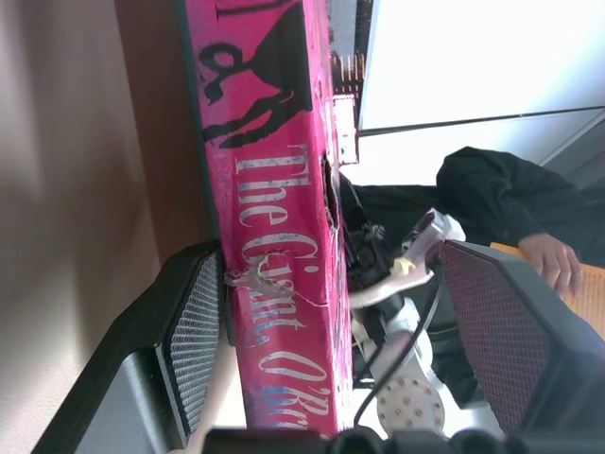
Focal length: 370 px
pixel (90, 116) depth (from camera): 88 mm
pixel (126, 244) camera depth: 97 mm
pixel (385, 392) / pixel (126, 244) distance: 286 mm
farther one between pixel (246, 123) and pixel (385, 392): Pixel (385, 392)
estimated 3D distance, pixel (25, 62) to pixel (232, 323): 73 mm
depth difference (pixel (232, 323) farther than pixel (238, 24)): 24 mm
